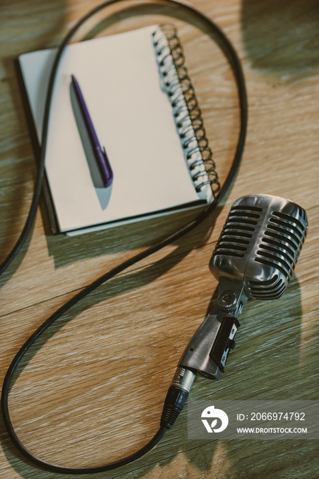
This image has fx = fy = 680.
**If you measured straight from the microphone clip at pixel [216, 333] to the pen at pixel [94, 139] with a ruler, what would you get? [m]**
0.251 metres

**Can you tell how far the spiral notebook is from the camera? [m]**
0.752 metres

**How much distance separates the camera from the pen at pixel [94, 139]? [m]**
0.739 metres

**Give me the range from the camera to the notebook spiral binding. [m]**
0.762 metres

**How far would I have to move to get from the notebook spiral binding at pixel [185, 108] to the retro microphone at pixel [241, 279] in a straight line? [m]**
0.227 metres

